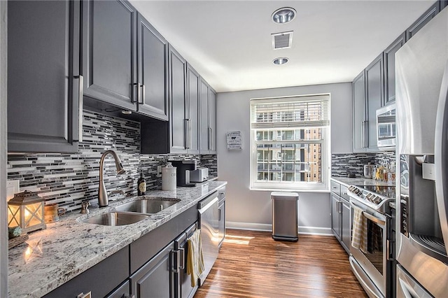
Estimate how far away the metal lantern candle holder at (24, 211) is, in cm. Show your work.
Opposite edges: (26, 190), (26, 233)
Actual span ≈ 20.4 cm
Apparent span = 233 - 190 = 43 px
Focal length ≈ 220 px
Depth = focal length · actual span / apparent span = 220 · 20.4 / 43 = 104.4 cm
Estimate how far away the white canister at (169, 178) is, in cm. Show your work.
Opposite edges: (168, 162), (168, 190)
Actual span ≈ 31.7 cm
Apparent span = 190 - 162 = 28 px
Depth = focal length · actual span / apparent span = 220 · 31.7 / 28 = 249.1 cm
